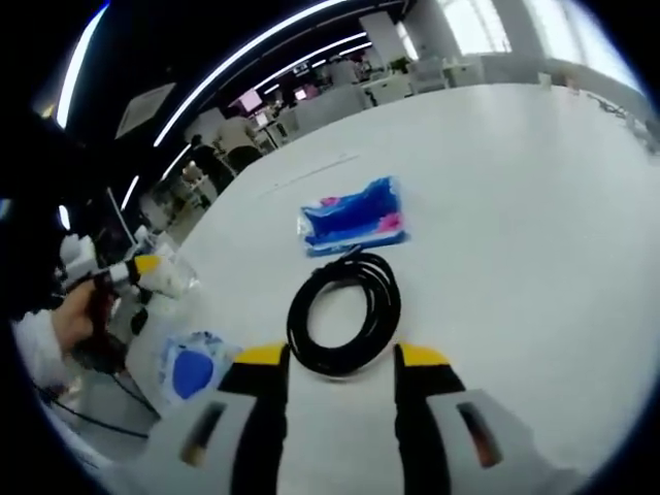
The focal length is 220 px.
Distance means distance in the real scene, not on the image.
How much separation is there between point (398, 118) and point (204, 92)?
538.2 cm

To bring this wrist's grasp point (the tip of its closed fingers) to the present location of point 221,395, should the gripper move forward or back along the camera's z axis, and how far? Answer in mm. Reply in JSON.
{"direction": "back", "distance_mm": 75}

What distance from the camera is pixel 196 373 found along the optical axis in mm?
202

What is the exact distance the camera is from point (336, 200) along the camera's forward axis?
32.0 centimetres

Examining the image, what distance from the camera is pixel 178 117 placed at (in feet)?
10.457

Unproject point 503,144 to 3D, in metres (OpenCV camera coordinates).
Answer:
(0.281, -0.181, 0.256)

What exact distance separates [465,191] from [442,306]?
158 mm

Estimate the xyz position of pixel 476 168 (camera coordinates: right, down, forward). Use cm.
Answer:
(19.6, -11.7, 24.7)

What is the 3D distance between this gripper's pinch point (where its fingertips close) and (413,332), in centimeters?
5.3

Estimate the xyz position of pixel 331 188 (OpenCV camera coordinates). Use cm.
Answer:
(-1.4, -11.6, 38.8)

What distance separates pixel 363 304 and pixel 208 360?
0.684 feet

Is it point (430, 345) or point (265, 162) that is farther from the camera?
point (265, 162)

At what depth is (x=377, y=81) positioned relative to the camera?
2.191m

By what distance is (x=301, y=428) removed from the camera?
129 mm

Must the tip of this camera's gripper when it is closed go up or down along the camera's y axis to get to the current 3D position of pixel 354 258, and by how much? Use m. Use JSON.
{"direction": "up", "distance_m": 0.048}

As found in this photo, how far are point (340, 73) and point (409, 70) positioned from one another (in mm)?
966

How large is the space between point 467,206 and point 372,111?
2.548 feet

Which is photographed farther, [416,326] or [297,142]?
[297,142]

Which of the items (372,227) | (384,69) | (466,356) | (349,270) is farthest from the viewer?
(384,69)

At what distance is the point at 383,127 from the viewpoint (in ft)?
1.775

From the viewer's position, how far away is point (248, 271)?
32.2 centimetres

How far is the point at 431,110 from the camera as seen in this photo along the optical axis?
0.502 metres

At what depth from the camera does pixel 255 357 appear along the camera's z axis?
83mm

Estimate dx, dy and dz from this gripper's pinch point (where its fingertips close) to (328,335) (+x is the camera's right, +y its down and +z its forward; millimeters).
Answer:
(-21, 21, 58)

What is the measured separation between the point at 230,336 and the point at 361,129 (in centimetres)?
65.8

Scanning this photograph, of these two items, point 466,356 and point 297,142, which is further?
point 297,142

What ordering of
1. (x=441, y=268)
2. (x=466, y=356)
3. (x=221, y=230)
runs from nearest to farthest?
(x=466, y=356) → (x=441, y=268) → (x=221, y=230)
